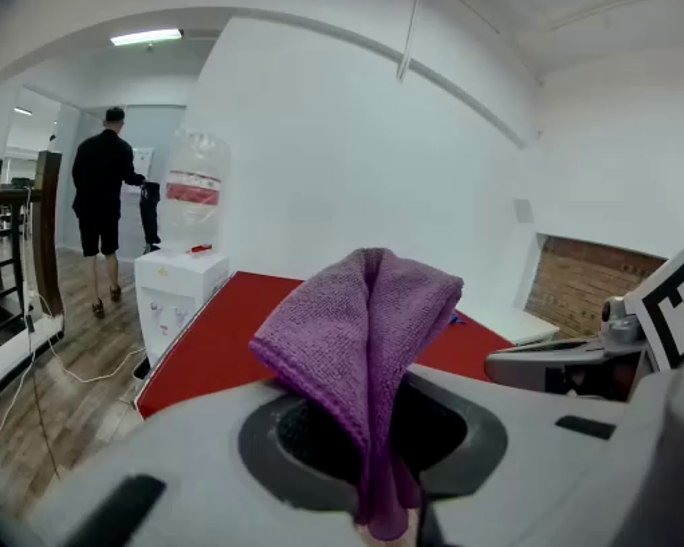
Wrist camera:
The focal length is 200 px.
Which is at less depth: the spot at (342, 251) or the spot at (507, 270)? the spot at (342, 251)
does the spot at (495, 276) exceed 3m in distance from the camera
Reply YES or NO. NO
Could you estimate how far the spot at (445, 87) is from the camera? 0.921m
